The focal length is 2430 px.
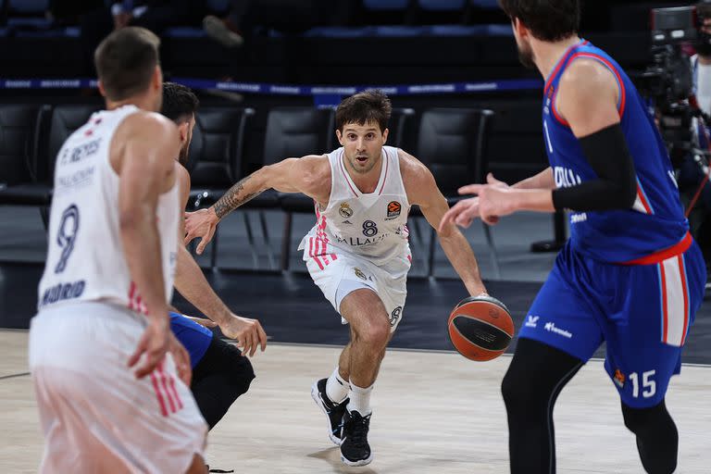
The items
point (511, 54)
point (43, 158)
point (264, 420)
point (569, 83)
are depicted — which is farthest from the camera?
point (511, 54)

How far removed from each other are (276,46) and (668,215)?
18955 millimetres

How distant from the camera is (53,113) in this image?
62.4 ft

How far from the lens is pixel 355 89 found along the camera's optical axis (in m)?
22.4

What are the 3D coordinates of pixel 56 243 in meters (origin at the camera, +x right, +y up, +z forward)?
(-0.67, -0.02, 5.46)

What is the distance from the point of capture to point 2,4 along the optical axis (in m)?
28.6

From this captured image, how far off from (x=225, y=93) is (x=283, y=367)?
11.9m

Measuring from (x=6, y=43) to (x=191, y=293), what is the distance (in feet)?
68.4

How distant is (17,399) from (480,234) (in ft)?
36.1

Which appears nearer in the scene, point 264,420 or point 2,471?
point 2,471

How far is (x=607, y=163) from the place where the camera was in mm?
6202

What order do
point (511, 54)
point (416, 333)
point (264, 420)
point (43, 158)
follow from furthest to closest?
1. point (511, 54)
2. point (43, 158)
3. point (416, 333)
4. point (264, 420)

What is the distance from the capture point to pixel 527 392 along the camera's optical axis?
6493mm

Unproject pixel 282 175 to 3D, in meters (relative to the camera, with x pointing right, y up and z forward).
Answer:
(-0.30, 0.25, 9.88)

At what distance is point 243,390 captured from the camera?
797 centimetres

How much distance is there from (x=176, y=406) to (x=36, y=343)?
1.13 feet

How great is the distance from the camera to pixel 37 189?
18.1m

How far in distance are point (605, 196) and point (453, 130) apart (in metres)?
11.3

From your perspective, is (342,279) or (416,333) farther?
(416,333)

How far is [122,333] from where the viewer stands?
17.5 feet

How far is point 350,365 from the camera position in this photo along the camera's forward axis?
31.0 feet

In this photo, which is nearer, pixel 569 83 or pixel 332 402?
pixel 569 83

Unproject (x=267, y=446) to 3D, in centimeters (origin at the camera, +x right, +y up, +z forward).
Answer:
(-34, -82, 946)
